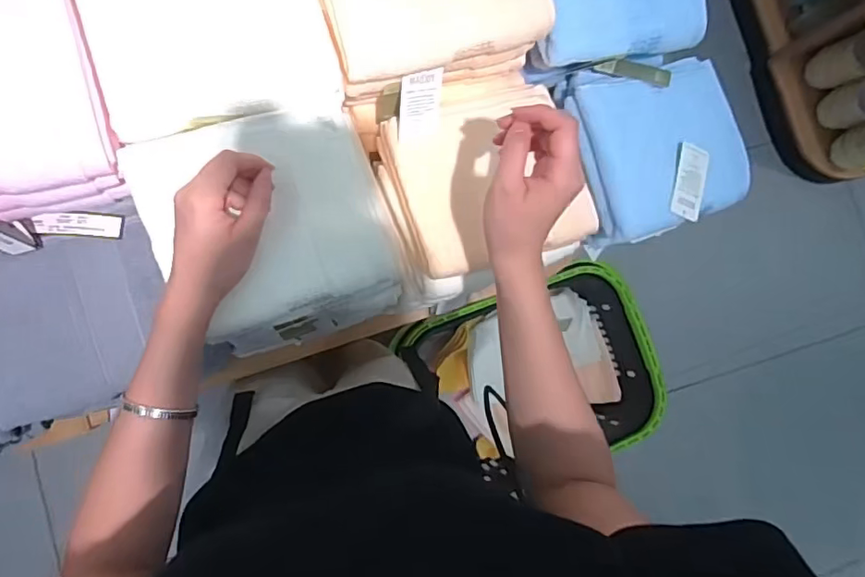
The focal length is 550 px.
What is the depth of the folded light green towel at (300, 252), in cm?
46.8
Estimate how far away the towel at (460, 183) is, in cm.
56.5
